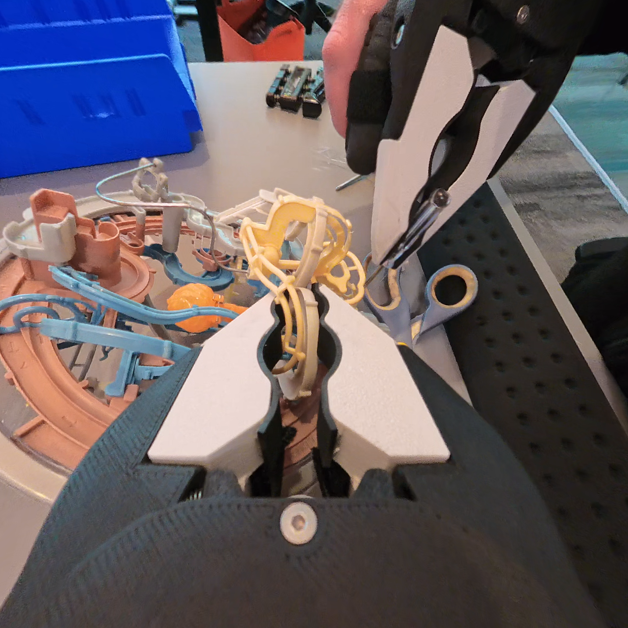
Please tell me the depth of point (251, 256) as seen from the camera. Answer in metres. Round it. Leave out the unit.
0.13

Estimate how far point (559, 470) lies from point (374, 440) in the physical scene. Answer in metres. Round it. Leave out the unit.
0.25

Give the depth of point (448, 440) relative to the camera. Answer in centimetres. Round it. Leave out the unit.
7

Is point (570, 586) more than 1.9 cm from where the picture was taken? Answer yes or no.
yes

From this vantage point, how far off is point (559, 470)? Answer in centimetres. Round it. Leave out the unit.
23

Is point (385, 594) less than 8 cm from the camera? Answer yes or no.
yes

